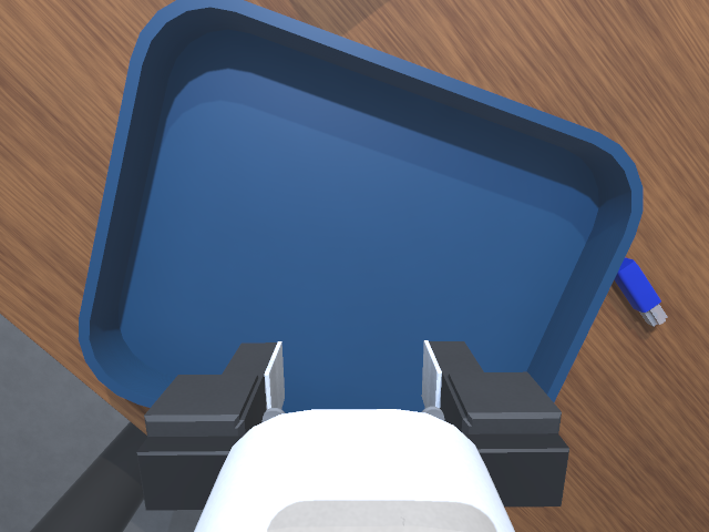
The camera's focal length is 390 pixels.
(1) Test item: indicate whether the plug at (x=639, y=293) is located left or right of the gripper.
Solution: My answer: right.
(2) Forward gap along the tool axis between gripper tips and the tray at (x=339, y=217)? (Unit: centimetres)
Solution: Close to 14.7 centimetres.
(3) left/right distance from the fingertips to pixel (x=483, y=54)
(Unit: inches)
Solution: Looks like 3.3 inches to the right.
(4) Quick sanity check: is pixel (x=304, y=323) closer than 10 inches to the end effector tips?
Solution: Yes.
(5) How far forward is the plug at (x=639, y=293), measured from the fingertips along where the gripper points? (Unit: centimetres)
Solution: About 13.6 centimetres along the axis.
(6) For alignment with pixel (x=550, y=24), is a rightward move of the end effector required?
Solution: Yes.
